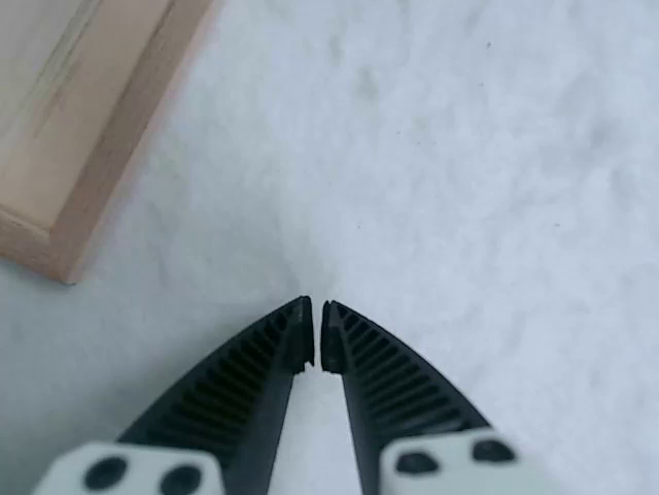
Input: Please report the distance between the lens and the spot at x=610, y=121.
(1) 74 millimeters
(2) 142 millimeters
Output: (2) 142 millimeters
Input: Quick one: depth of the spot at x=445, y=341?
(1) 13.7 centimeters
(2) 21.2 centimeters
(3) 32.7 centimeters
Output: (1) 13.7 centimeters
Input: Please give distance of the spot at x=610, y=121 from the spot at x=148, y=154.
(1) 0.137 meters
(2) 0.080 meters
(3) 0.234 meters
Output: (1) 0.137 meters
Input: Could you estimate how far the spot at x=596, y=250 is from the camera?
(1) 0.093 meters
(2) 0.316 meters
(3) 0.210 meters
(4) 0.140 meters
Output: (4) 0.140 meters
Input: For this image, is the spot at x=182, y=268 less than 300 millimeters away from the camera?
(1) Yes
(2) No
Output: (1) Yes
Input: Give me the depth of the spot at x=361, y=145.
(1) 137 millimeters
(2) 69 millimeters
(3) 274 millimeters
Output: (1) 137 millimeters
